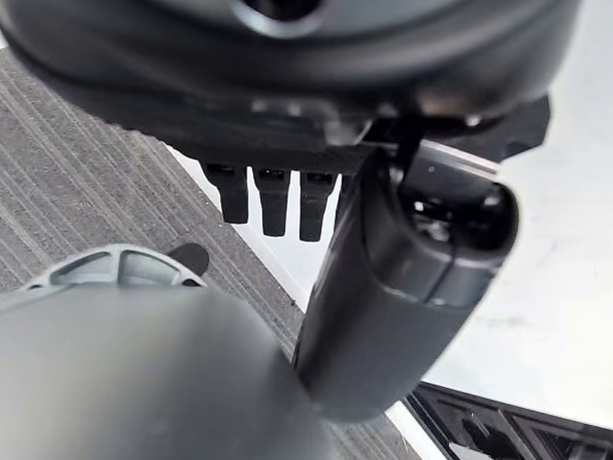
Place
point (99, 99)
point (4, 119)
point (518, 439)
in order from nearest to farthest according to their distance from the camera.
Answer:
point (99, 99) → point (518, 439) → point (4, 119)

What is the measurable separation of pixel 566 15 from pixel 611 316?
0.201 meters

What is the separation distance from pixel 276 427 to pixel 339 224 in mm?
59

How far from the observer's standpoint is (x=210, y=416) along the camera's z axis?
0.077 meters

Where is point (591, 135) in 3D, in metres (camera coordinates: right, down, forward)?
(0.120, -0.040, 0.123)

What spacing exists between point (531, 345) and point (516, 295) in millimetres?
55

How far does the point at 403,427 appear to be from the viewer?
2.183 feet

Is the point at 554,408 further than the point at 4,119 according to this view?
No

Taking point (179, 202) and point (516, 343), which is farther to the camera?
point (179, 202)

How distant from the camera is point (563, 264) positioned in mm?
167

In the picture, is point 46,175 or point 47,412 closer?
point 47,412

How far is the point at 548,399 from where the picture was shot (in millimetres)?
251

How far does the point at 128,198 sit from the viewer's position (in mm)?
595

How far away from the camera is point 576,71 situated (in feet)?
0.375

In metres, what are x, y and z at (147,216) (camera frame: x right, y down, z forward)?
(-0.301, -0.024, 0.598)

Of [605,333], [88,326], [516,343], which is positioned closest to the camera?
[88,326]

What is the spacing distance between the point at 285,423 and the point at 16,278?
0.632 meters

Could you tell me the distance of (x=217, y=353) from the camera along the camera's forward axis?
100 mm

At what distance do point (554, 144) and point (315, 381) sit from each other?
14.8 cm

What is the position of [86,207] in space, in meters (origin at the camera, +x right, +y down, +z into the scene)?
(-0.392, -0.039, 0.570)

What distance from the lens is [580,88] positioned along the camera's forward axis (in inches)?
4.58

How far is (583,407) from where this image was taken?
224 mm

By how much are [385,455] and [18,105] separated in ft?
3.264
